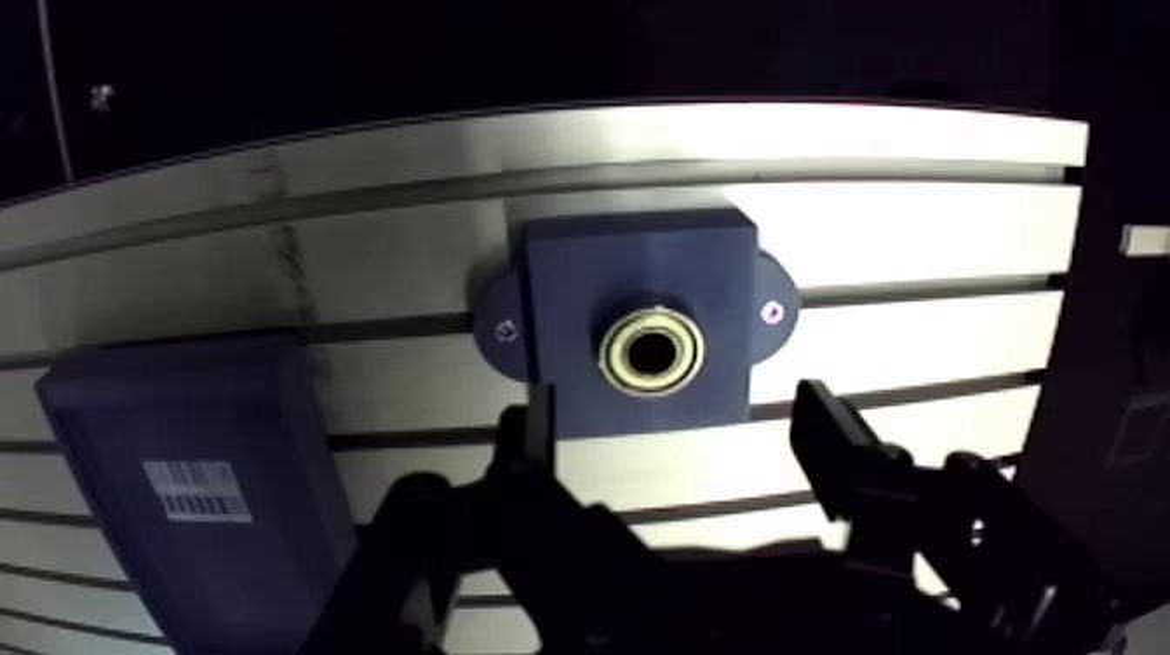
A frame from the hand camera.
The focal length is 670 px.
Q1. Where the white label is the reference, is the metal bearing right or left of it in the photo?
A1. Right.

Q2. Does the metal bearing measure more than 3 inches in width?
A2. Nope.

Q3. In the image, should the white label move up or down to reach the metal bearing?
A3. Up.

